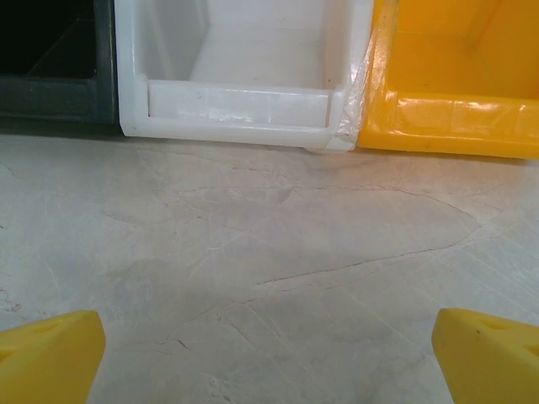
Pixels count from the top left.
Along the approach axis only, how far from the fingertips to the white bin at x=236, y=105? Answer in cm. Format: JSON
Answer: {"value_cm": 10.1}
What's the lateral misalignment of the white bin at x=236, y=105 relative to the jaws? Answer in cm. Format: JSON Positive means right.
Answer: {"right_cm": -1.5}
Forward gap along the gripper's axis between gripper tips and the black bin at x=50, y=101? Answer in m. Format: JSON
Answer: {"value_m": 0.110}
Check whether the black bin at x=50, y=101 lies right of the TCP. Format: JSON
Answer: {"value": false}
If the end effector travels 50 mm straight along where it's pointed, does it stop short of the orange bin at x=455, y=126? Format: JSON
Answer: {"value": true}
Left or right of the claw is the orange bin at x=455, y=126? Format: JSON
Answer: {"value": "right"}
